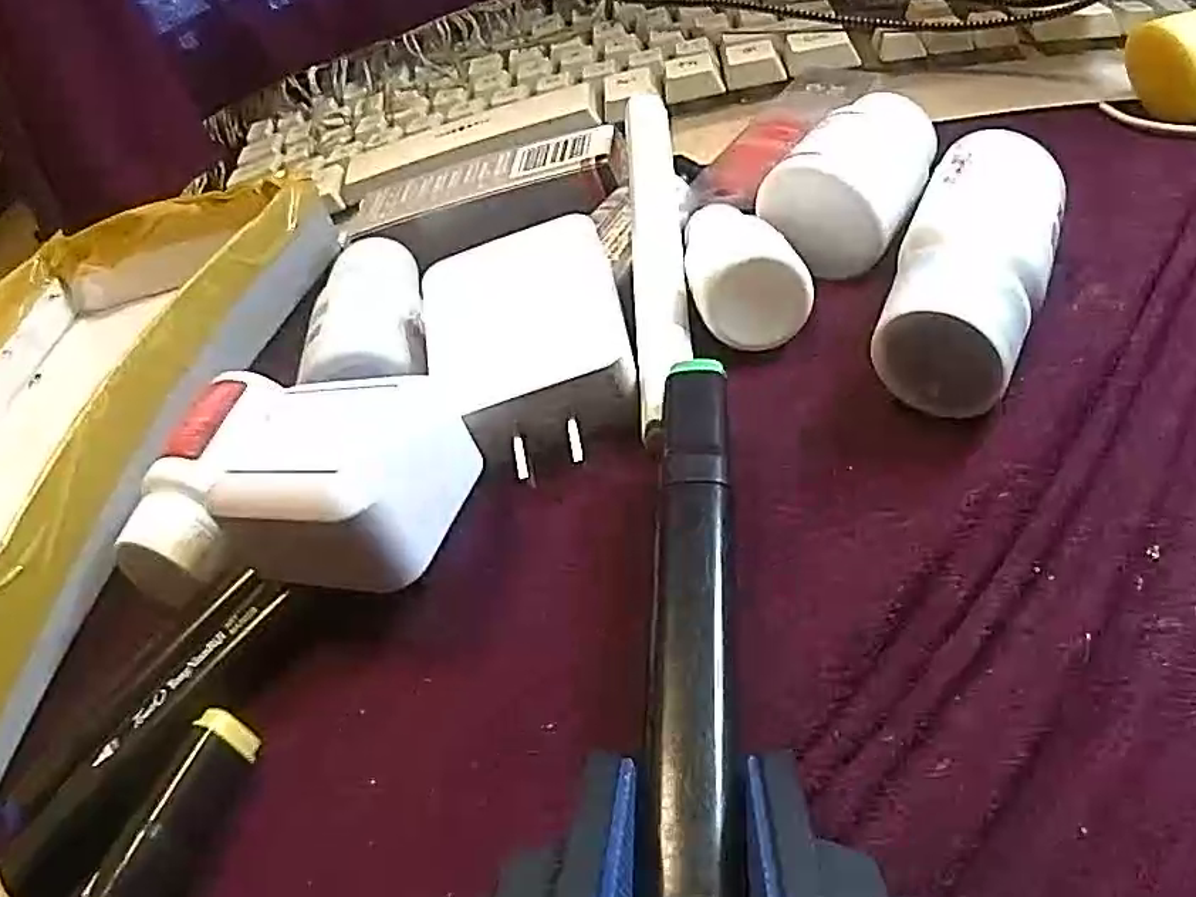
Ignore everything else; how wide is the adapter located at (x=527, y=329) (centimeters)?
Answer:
4.6 centimeters.
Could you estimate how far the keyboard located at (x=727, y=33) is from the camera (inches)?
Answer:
11.8 inches.
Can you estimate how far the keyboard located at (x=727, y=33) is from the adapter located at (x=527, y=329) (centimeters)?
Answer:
19.8 centimeters.
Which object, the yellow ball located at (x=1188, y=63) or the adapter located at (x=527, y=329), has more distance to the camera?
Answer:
The yellow ball.
